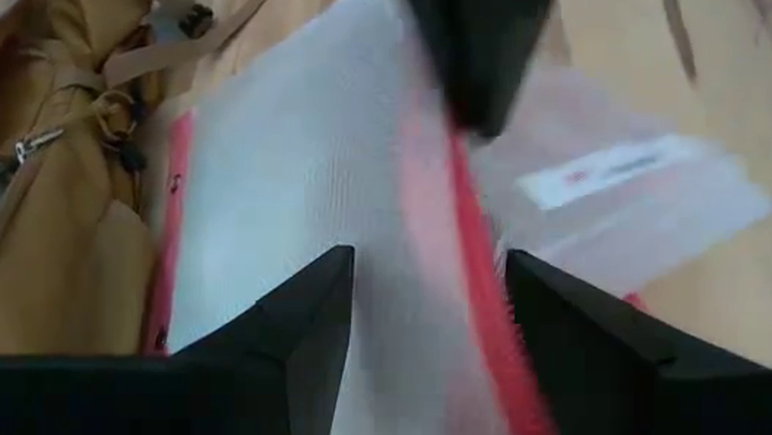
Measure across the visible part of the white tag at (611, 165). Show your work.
True span ~ 1.7 cm
Opposite edges: (606, 149), (618, 184)
Apparent span = sqrt((618 - 606)**2 + (184 - 149)**2) = 37 px
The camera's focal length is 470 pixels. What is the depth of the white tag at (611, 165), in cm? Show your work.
Depth = focal length * true span / apparent span = 470 * 1.7 / 37 = 21.6 cm
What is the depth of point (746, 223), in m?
0.175
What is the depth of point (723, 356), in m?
0.061
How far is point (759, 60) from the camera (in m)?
0.199
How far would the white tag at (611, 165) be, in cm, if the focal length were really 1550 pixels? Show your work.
Depth = focal length * true span / apparent span = 1550 * 1.7 / 37 = 71.2 cm
